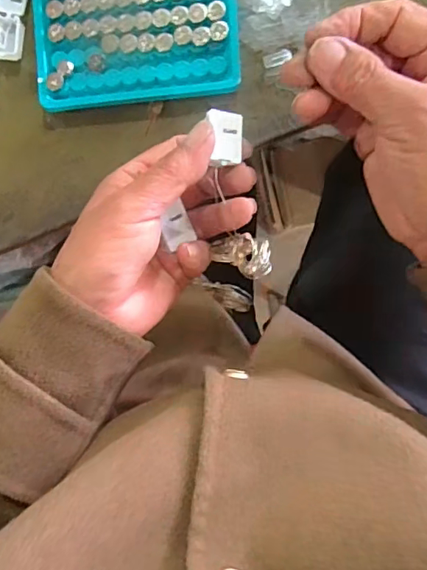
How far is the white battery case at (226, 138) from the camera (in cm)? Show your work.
Endpoints: (224, 110), (224, 166)
Actual size ≈ 2.9 cm
Size in pixels = 166 - 110 = 56 px
Focal length ≈ 500 px
Distance from the camera = focal length · actual size / size in pixels = 500 · 2.9 / 56 = 25.9 cm
